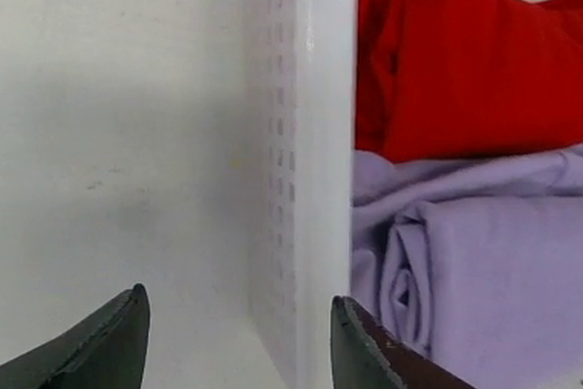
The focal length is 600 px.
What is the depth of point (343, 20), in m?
0.153
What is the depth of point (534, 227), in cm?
23.1
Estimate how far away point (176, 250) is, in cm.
25.4
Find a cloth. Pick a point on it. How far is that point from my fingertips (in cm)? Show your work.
Where the fingertips would meet: pixel (238, 306), depth ≈ 14.9 cm
Cloth: pixel (521, 268), depth ≈ 22.6 cm
Ahead = object depth - fingertip depth = 22.6 - 14.9 = 7.7 cm
Right of the fingertips ≈ 10.4 cm
Down from the fingertips ≈ -0.5 cm
Distance = √(ahead² + right² + down²) = √(7.7² + 10.4² + (-0.5)²) = 12.9 cm
